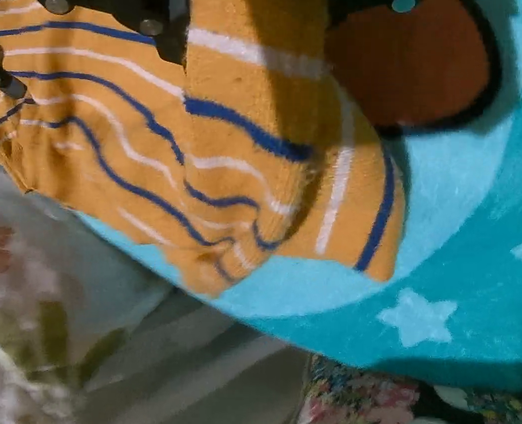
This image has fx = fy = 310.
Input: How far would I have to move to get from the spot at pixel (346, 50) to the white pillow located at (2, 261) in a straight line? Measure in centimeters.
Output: 33.7
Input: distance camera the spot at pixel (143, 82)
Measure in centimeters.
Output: 15.2
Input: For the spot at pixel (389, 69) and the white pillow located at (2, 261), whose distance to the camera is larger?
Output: white pillow located at (2, 261)
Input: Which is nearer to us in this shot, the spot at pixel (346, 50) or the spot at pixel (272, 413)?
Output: spot at pixel (346, 50)
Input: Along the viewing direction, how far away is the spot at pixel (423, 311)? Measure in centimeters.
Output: 18.2
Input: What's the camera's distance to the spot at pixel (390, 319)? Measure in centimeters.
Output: 19.6
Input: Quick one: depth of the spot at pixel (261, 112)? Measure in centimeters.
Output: 8.8
